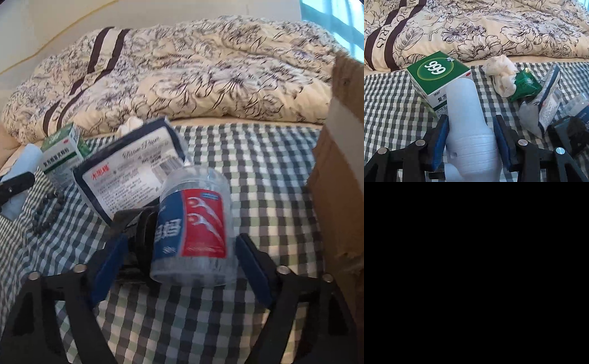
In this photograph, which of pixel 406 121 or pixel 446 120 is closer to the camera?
pixel 446 120

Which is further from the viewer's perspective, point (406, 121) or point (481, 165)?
point (406, 121)

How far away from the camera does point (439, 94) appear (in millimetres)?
170

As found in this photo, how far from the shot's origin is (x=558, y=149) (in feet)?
0.224

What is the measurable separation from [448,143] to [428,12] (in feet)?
1.650

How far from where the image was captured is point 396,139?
0.187 m

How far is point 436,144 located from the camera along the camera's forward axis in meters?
0.078

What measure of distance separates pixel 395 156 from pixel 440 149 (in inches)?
1.26

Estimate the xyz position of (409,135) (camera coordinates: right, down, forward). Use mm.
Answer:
(-114, 79, 194)

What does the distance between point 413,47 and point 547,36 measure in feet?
1.191

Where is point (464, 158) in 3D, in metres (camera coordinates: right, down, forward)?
(-0.008, 0.047, 0.082)

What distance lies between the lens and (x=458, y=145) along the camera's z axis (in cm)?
8.7

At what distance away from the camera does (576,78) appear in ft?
0.926

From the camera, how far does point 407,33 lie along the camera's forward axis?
12.57 inches

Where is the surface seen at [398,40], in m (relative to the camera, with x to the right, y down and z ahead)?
(-0.221, -0.142, 0.304)

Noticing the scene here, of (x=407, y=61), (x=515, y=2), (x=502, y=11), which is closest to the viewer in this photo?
(x=407, y=61)

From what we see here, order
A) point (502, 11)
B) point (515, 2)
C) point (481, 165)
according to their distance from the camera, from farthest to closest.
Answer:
point (515, 2) > point (502, 11) > point (481, 165)

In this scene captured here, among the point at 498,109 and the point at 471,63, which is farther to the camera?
the point at 471,63

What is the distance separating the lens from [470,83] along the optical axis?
130 mm

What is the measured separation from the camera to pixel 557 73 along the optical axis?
195mm

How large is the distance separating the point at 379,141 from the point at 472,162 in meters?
0.205

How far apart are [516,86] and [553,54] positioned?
0.667 ft

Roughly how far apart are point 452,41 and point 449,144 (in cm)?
26.6
